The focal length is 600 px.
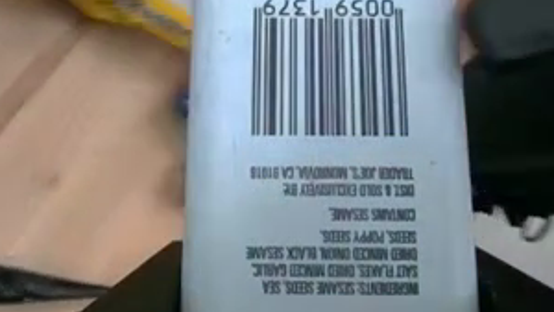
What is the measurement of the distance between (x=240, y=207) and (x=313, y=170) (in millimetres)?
11

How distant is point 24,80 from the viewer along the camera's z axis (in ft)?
0.950

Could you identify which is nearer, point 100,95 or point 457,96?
point 457,96

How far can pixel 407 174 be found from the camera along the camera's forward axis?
8.4 cm

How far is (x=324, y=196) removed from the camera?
83 mm

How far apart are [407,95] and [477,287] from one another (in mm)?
29

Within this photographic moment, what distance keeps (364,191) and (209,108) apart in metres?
0.025

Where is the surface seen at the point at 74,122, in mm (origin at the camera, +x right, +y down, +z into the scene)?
(-105, -17, 309)

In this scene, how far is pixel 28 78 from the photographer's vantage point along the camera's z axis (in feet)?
0.956

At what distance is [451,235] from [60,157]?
0.840ft

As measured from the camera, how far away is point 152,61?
1.164 feet

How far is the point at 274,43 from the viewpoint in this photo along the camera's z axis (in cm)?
8.8

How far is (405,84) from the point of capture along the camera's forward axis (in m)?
0.087

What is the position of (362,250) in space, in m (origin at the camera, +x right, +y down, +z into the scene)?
(0.012, 0.013, 0.081)

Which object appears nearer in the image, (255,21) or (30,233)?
(255,21)

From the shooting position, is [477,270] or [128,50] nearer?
[477,270]

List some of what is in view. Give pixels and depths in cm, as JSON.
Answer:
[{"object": "jar", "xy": [329, 156], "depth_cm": 8.4}]

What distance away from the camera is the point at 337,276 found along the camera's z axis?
80 millimetres
